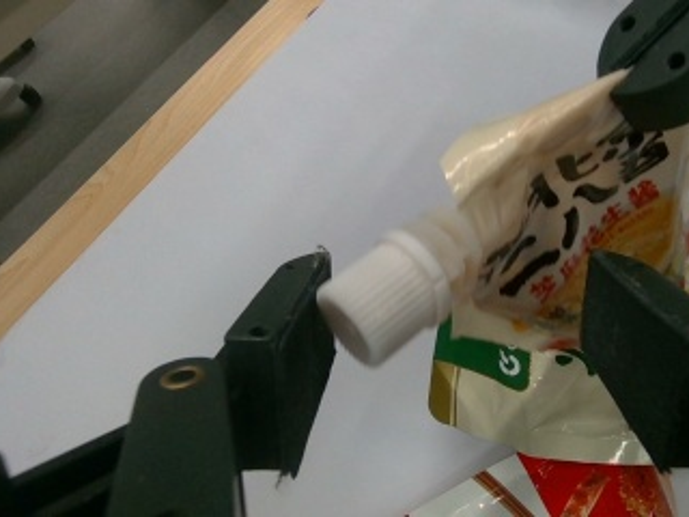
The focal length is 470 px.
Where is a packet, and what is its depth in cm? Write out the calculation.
Position in the image: (530, 485)
Endpoints: (457, 485), (668, 485)
Size in the image = 668 − 457 = 211 px
Physical size ≈ 9.1 cm
Depth = focal length × physical size ÷ size in the image = 470 × 9.1 ÷ 211 = 20.3 cm
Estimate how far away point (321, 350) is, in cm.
8.8
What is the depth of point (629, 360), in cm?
8.5
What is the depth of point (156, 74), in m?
1.454
